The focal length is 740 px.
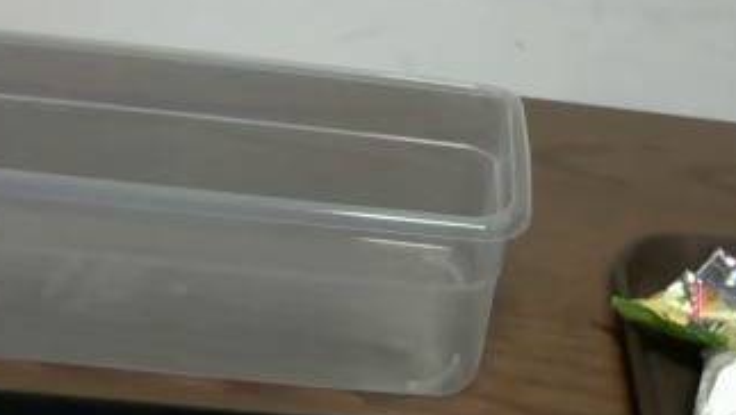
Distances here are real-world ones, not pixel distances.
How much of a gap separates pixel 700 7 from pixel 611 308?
0.30 metres

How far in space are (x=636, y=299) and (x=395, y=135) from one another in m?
0.15

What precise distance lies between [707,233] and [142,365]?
332 mm

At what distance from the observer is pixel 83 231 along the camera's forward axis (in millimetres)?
288

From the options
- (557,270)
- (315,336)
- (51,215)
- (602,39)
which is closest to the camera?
(51,215)

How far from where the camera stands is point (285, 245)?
0.28m

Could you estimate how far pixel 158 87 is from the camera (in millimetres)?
397

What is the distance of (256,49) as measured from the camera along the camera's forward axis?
24.57 inches

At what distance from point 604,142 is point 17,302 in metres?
0.40

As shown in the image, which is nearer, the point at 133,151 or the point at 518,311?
the point at 518,311

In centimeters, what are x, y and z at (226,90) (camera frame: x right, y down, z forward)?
(-6.9, -5.9, 39.1)

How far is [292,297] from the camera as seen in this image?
0.966 ft

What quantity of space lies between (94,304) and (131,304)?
15mm

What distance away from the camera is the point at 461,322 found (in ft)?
0.96

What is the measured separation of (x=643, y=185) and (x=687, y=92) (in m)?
0.14

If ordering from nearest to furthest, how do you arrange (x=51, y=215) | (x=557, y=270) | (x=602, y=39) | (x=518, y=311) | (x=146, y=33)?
(x=51, y=215)
(x=518, y=311)
(x=557, y=270)
(x=602, y=39)
(x=146, y=33)

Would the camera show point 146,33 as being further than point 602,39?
Yes

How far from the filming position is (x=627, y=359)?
1.125ft

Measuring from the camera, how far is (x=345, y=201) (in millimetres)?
406

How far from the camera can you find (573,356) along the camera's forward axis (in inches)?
13.57

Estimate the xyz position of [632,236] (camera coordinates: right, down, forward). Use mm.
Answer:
(163, 18, 437)

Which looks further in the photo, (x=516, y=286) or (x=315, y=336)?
(x=516, y=286)

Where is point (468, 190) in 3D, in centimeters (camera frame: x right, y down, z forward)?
(5.3, -0.9, 38.6)
